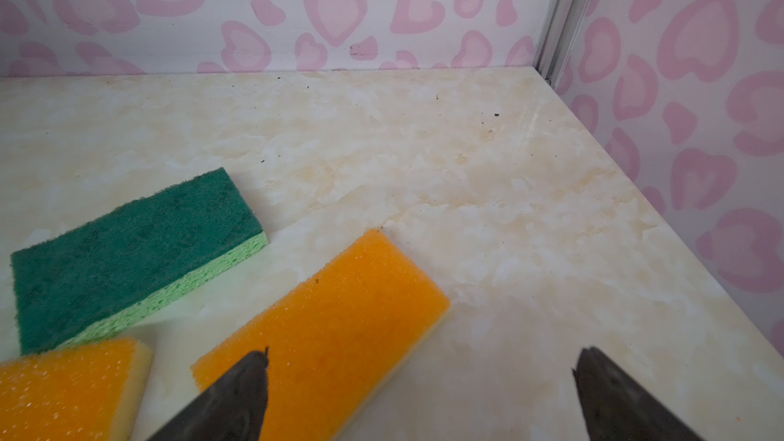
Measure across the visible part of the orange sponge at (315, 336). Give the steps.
True size ≈ 6.7 cm
Edge pixels: (285, 296), (364, 400)
Size in the image = √((364 - 285)² + (400 - 296)²) = 131 px
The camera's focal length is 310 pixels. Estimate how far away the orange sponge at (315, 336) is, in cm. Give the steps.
Depth = focal length × true size / size in the image = 310 × 6.7 / 131 = 15.9 cm
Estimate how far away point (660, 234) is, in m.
0.25
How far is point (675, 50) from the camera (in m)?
0.30
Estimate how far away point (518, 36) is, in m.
0.44
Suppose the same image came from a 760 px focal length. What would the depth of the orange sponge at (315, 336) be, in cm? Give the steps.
Depth = focal length × true size / size in the image = 760 × 6.7 / 131 = 38.9 cm
